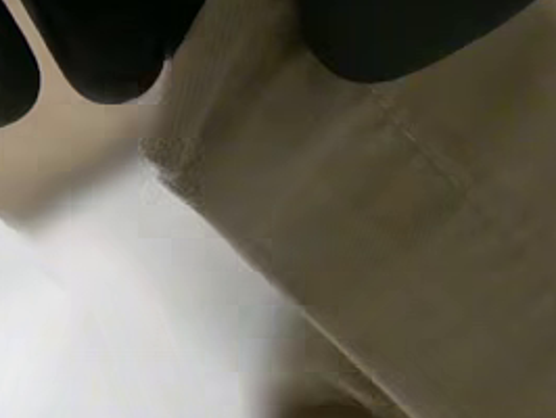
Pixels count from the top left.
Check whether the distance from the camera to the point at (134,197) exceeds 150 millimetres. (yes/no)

yes

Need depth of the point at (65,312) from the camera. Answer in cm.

30.1 centimetres

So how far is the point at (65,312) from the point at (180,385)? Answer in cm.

6.4 centimetres

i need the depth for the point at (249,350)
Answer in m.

0.251 metres

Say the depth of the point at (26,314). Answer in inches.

12.3 inches

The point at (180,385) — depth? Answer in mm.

261 millimetres

